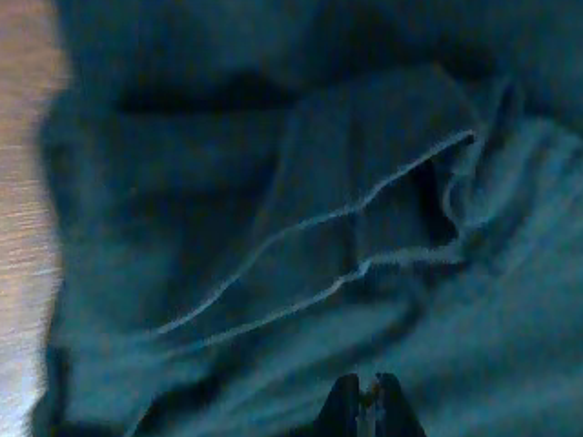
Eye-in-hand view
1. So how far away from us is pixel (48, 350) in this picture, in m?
Around 0.181 m.
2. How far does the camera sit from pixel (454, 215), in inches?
Around 5.6 in.
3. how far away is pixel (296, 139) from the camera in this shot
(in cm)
Around 14.8 cm.
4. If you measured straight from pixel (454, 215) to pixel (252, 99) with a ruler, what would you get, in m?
Around 0.059 m.
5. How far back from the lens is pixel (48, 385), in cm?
Around 18.4 cm.
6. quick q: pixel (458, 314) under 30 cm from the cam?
Yes.
